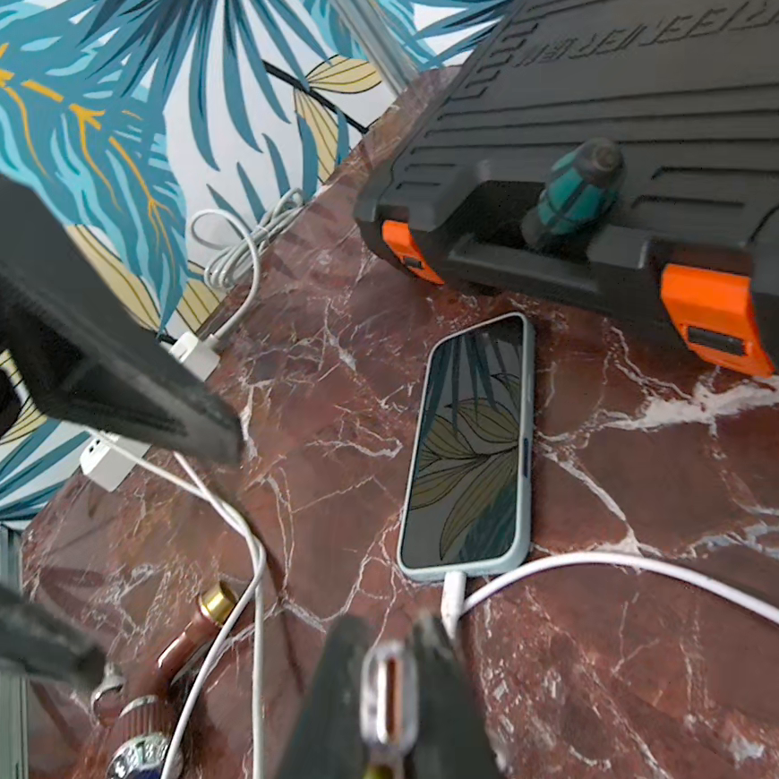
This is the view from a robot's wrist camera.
Operator: Locate the phone with one point. Format: JSON
Robot: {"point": [466, 442]}
